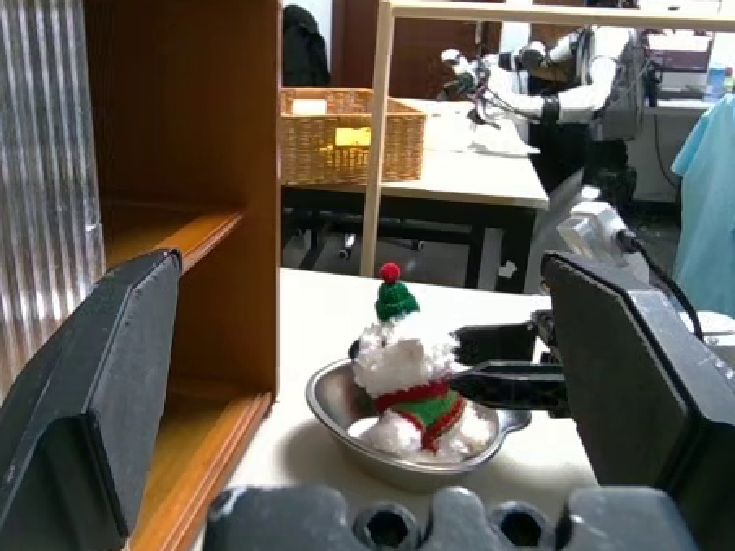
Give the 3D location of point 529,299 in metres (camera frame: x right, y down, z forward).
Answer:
(0.185, 0.027, 0.757)

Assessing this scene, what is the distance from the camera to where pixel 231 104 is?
17.03 inches

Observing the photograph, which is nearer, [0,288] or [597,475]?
[597,475]

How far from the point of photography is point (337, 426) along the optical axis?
448 millimetres

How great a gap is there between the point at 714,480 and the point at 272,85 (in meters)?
0.394

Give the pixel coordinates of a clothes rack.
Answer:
(582, 15)

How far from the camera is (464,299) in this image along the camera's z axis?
744 mm

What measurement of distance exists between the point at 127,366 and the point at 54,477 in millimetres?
17

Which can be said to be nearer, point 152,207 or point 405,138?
point 152,207

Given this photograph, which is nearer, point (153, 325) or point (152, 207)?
point (153, 325)

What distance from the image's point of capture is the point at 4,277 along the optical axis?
7.83 inches

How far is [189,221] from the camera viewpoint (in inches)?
16.55

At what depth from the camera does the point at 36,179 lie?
0.209 metres

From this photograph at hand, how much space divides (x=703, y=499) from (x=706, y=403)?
0.012 meters

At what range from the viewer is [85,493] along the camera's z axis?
72 mm

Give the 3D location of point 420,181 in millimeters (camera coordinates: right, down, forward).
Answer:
(104, -189, 1288)

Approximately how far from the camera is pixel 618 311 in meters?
0.090

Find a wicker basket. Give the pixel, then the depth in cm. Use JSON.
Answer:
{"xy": [352, 130], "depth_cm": 121.8}

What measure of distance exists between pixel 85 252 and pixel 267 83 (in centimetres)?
22.7
